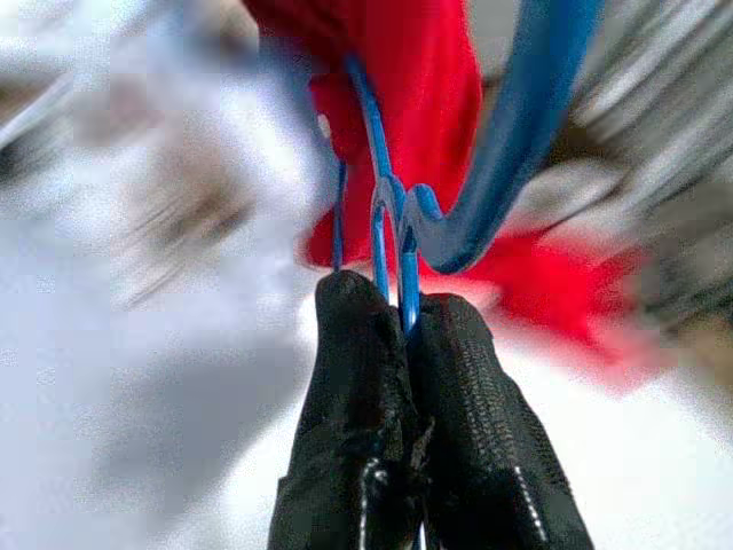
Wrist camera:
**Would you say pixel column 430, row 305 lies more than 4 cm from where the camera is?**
yes

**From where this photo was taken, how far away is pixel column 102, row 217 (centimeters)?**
roughly 22.0 cm

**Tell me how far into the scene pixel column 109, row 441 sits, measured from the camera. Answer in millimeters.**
roughly 172 mm

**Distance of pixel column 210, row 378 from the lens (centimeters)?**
roughly 20.9 cm

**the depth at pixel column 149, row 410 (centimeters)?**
roughly 18.7 cm

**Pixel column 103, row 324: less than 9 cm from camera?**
no

